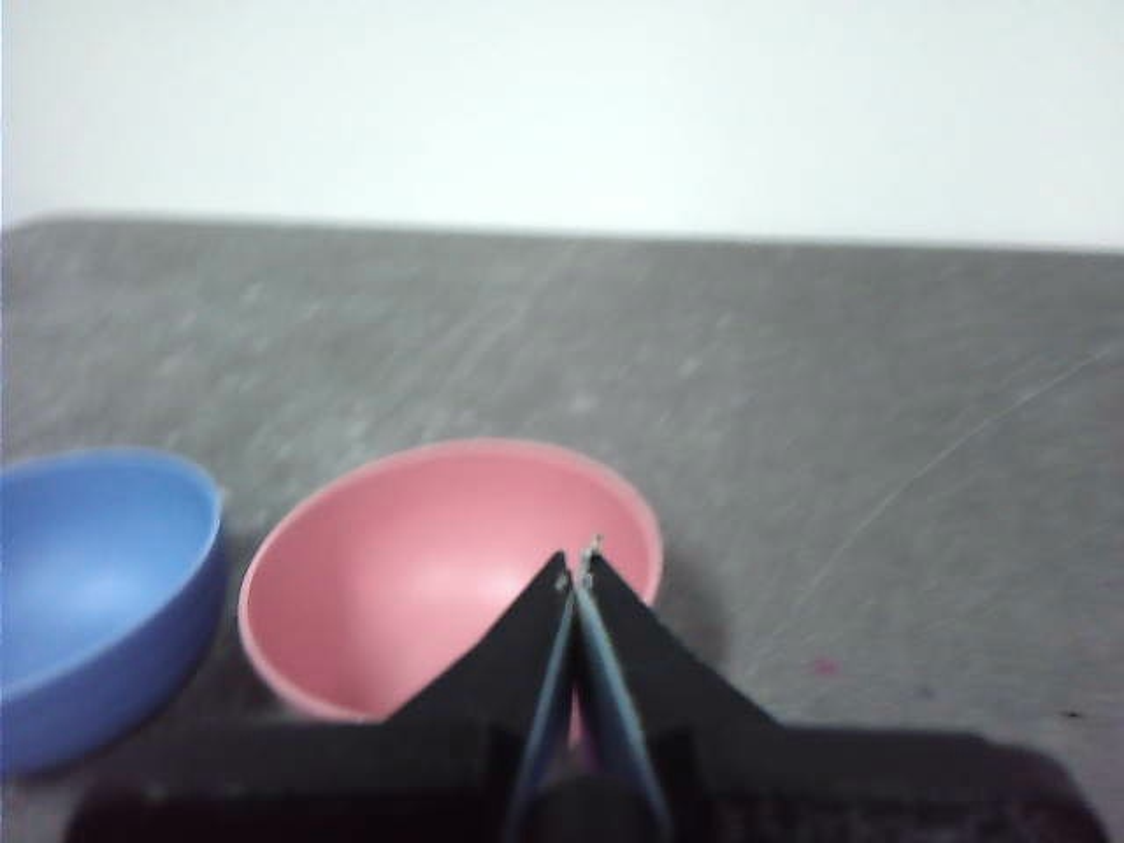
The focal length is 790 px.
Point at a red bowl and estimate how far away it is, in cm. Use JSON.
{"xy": [380, 580], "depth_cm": 34.7}
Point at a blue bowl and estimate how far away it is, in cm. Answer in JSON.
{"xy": [115, 569], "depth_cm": 37.0}
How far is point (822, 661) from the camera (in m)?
0.336
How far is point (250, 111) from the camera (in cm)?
84.8
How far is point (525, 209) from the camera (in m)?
0.837
